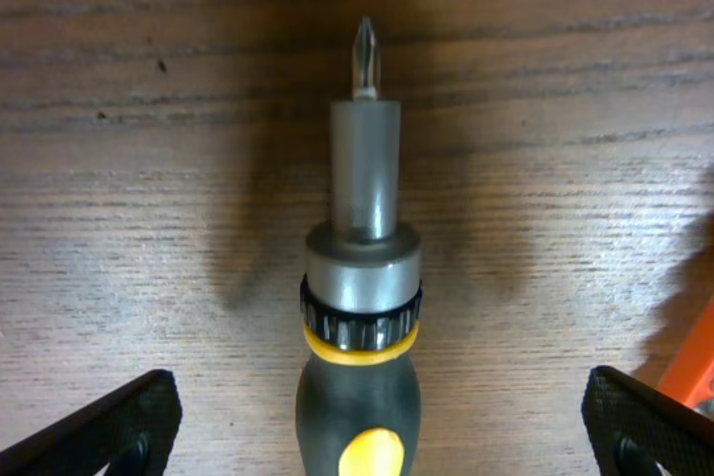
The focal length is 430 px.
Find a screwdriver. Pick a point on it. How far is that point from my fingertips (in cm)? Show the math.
Where the fingertips would meet: at (380, 390), depth ~ 9.5 cm
Screwdriver: at (358, 411), depth ~ 8.9 cm
Ahead = object depth - fingertip depth = 8.9 - 9.5 = -0.6 cm
Right of the fingertips ~ -0.4 cm
Down from the fingertips ~ 0.2 cm
Total distance = sqrt(ahead**2 + right**2 + down**2) = sqrt((-0.6)**2 + (-0.4)**2 + 0.2**2) = 0.7 cm
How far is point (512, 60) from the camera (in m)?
0.078
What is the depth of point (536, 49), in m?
0.077
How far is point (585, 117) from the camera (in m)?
0.084
